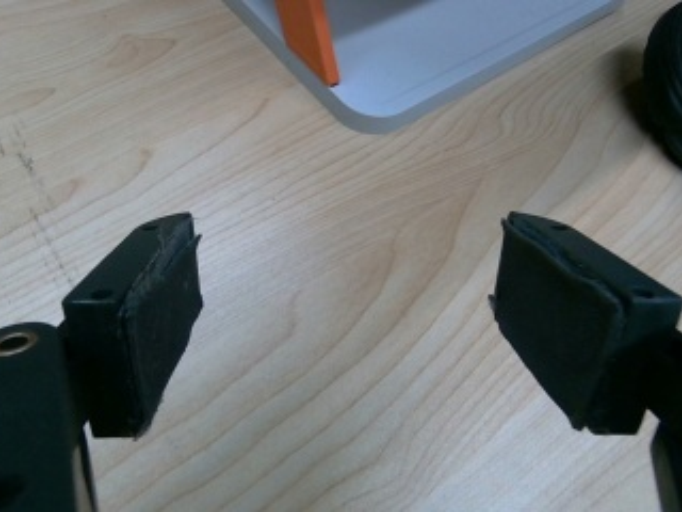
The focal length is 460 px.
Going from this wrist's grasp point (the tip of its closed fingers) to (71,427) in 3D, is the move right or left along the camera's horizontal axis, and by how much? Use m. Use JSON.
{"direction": "left", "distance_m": 0.032}

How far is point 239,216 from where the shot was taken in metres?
0.198

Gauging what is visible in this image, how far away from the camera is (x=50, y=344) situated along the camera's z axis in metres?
0.067

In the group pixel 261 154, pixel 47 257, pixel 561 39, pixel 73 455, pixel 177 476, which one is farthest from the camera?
pixel 561 39

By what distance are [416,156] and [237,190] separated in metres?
0.089

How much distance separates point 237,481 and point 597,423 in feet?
0.378

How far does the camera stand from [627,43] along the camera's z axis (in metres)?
0.299

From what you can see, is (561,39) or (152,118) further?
(561,39)

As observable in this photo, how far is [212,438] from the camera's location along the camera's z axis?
156 millimetres

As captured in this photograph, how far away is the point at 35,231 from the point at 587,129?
0.900 feet

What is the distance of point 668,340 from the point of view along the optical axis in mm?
73

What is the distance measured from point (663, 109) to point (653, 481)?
17.8 cm

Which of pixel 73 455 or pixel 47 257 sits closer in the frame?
pixel 73 455

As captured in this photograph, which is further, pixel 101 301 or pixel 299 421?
pixel 299 421

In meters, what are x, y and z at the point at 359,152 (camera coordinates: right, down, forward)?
(0.008, -0.050, 0.225)

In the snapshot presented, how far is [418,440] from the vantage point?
0.166 metres

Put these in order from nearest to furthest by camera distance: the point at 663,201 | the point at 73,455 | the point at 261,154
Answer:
the point at 73,455, the point at 261,154, the point at 663,201

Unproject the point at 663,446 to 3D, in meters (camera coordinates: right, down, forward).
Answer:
(0.047, 0.028, 0.070)

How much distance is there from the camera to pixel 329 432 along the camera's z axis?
0.534 feet

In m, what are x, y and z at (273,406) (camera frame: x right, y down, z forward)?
(-0.024, 0.054, 0.164)

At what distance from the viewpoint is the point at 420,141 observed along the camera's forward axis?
234 mm

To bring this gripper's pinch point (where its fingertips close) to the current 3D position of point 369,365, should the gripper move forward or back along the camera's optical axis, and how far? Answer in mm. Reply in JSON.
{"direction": "forward", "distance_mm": 68}

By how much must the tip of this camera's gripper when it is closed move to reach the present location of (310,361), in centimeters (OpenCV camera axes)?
(-1.1, 4.4, 6.6)

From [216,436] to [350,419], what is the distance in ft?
0.155

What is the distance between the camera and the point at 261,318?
17.8 cm

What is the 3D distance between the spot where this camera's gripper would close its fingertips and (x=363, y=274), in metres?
0.088

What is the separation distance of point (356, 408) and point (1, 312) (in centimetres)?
13.6
